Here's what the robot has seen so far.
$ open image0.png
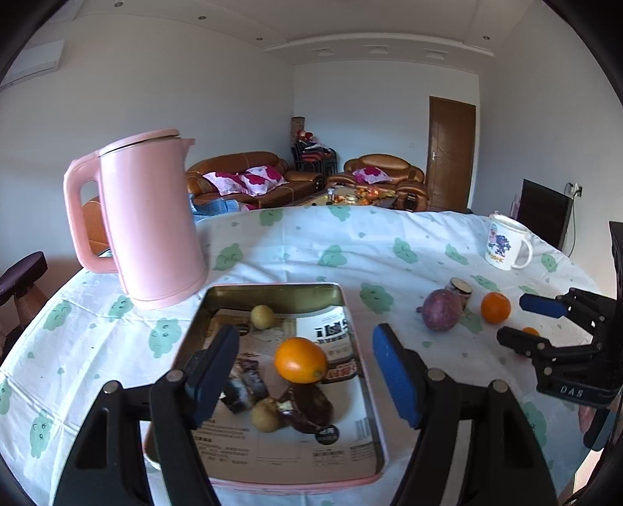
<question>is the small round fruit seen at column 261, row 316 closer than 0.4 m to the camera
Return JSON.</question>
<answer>{"answer": true}</answer>
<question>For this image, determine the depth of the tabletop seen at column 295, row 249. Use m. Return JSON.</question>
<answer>{"answer_m": 0.405}</answer>
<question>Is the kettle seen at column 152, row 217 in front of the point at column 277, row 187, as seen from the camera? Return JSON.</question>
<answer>{"answer": true}</answer>
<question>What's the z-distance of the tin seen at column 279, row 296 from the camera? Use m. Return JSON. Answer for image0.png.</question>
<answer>{"answer_m": 0.263}</answer>
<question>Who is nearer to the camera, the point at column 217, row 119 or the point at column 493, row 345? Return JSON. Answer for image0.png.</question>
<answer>{"answer": "point at column 493, row 345"}</answer>
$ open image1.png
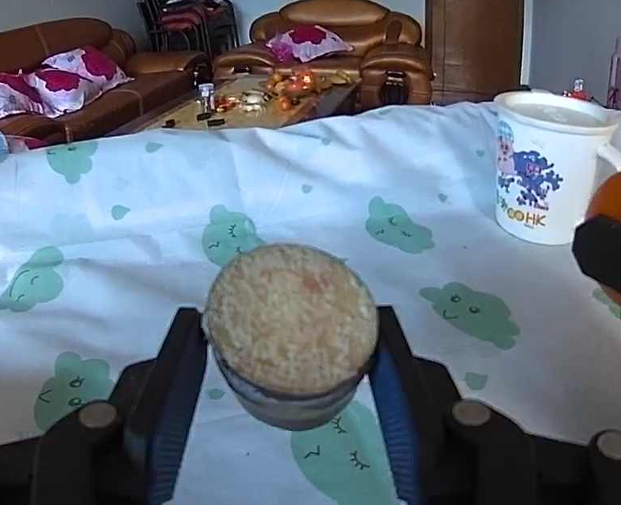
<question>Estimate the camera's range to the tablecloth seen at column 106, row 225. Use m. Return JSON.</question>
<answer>{"answer_m": 0.335}</answer>
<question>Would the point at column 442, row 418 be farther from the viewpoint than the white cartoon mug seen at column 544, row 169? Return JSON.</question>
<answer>{"answer": false}</answer>
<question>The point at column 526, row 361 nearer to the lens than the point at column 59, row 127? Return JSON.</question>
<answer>{"answer": true}</answer>
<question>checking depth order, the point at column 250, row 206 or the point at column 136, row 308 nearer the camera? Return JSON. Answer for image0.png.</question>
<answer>{"answer": "point at column 136, row 308"}</answer>
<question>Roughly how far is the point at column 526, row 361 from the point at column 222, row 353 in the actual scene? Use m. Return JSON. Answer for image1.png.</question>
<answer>{"answer_m": 0.194}</answer>
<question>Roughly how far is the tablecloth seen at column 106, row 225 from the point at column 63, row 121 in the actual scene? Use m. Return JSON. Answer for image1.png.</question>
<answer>{"answer_m": 2.109}</answer>
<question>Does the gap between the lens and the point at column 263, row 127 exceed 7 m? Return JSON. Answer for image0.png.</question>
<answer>{"answer": false}</answer>
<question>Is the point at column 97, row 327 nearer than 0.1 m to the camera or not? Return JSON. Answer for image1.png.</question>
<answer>{"answer": false}</answer>
